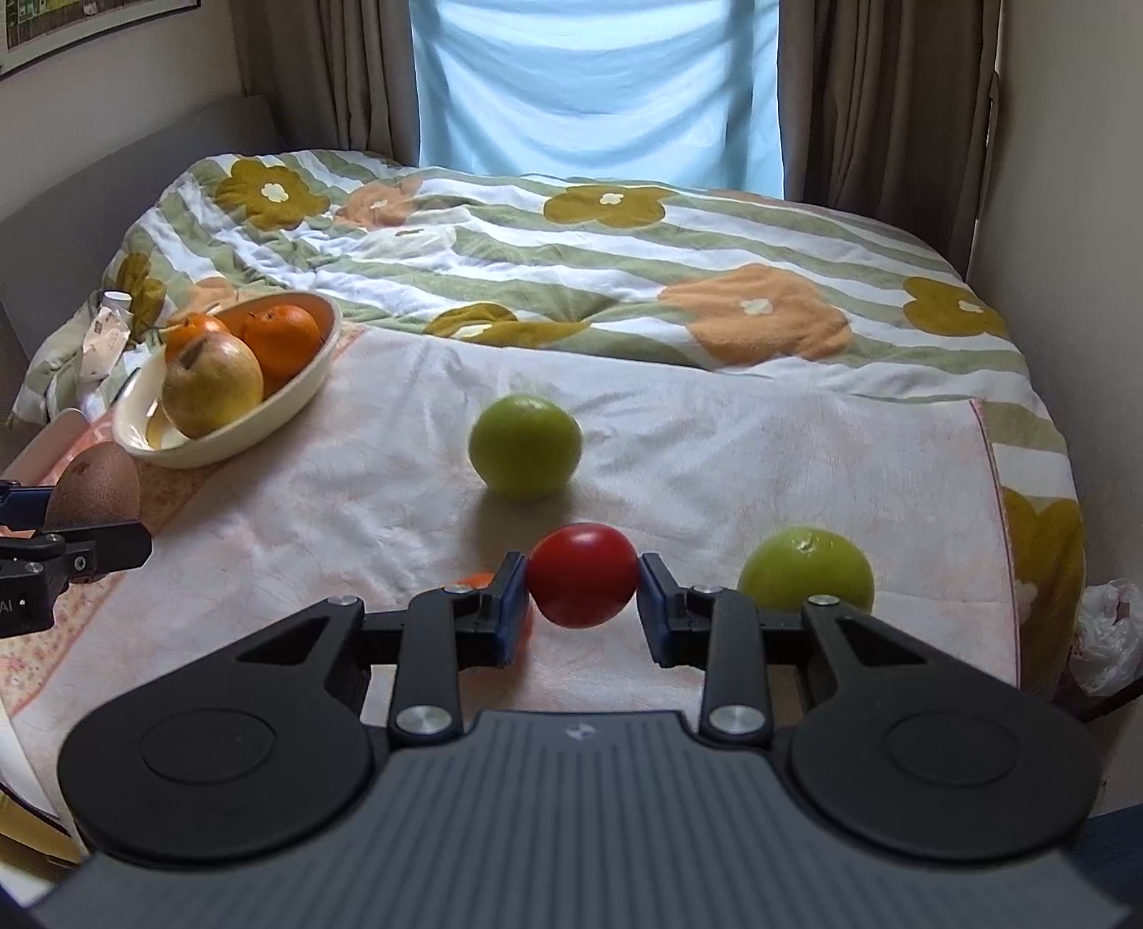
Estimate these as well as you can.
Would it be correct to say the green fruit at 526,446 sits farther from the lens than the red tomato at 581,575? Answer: yes
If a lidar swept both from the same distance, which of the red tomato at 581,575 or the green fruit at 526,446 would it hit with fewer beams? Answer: the red tomato
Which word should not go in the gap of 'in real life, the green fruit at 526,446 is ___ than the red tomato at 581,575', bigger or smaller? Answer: smaller
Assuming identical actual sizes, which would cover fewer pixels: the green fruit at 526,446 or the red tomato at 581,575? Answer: the green fruit
